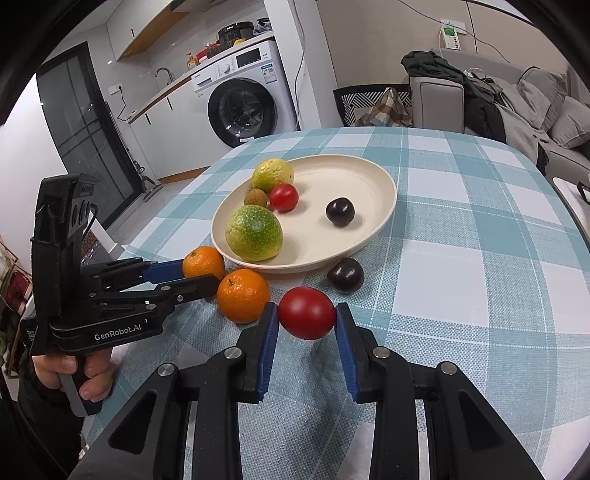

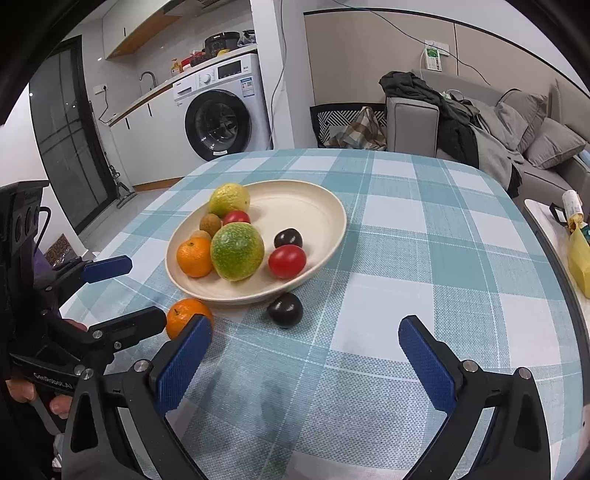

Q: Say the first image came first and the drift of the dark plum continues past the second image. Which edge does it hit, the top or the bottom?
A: the bottom
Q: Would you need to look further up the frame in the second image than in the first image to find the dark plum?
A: no
